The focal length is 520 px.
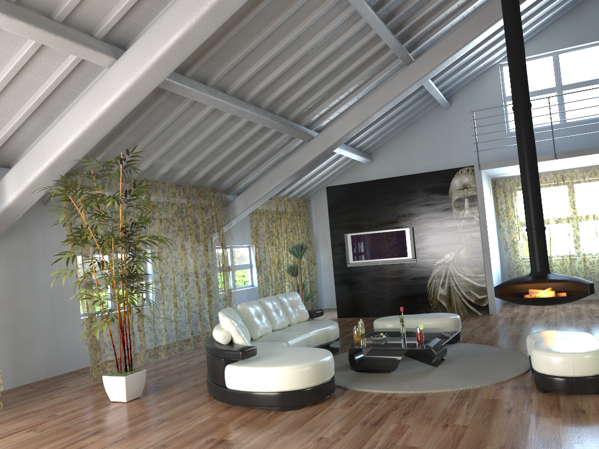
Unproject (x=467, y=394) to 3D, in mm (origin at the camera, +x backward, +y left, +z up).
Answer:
(-4381, -1415, -1440)

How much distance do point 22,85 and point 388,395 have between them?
4420mm

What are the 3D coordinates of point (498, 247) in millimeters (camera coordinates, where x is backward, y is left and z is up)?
(-10369, -3981, -462)

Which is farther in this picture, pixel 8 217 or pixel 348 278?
pixel 348 278

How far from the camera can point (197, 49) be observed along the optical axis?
5.68 meters

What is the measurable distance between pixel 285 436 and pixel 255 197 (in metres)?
5.84

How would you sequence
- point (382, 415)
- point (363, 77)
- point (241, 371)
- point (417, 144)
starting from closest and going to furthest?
1. point (382, 415)
2. point (241, 371)
3. point (363, 77)
4. point (417, 144)

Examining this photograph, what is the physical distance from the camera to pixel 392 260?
31.7 feet

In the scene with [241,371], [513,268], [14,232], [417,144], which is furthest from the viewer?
[513,268]

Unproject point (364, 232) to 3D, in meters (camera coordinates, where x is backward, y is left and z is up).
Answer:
(-9.91, -1.25, -0.16)

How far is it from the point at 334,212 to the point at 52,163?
235 inches

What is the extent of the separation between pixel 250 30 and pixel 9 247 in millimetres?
3923

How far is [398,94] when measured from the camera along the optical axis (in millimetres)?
8086

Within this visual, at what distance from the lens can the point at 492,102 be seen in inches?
416

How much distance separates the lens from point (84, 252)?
14.3 metres

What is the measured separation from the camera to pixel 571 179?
14.2 m

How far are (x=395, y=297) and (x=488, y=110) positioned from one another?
14.2 ft

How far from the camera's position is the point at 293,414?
425 cm

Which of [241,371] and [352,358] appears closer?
[241,371]

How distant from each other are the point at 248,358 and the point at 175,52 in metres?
2.86

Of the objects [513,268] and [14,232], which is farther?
[513,268]

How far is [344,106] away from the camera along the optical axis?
873 centimetres

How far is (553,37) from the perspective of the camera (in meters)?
10.1
